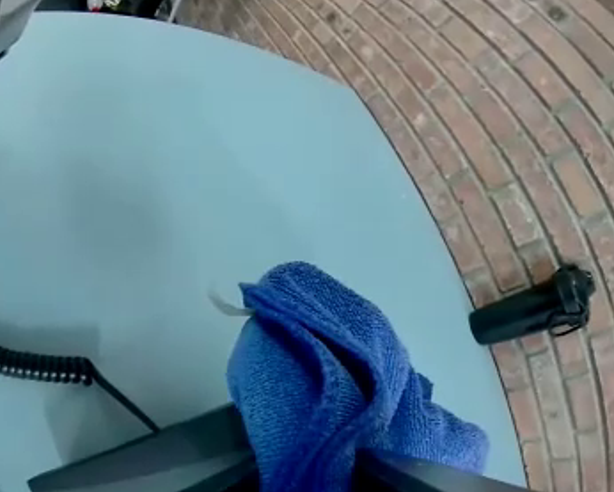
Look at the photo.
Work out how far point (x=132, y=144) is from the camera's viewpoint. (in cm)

21.6 cm

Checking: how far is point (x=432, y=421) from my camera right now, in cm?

8.3 cm

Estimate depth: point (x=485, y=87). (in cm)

44.5 cm

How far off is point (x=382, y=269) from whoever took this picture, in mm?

334 mm

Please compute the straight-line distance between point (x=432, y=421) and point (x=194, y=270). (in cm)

17.8 cm

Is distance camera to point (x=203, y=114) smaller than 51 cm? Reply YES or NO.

YES

